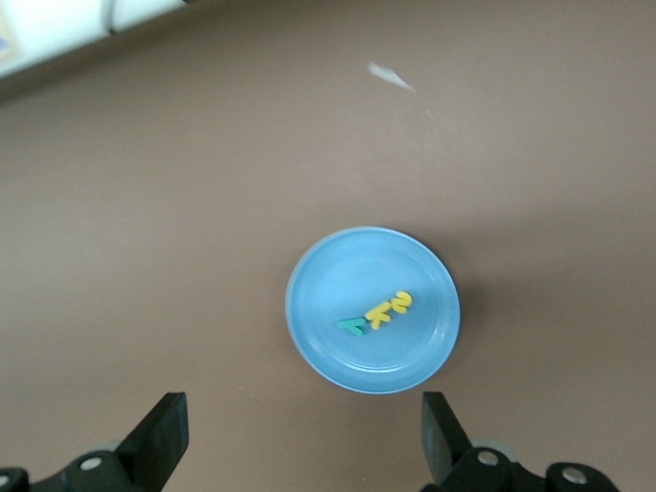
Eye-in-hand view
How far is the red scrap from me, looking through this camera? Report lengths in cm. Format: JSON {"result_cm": null}
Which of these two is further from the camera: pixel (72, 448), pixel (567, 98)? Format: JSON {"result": "pixel (72, 448)"}
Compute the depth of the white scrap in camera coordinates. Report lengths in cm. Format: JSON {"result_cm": 42.8}
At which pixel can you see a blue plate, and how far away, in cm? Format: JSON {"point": [338, 267], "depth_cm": 46.7}
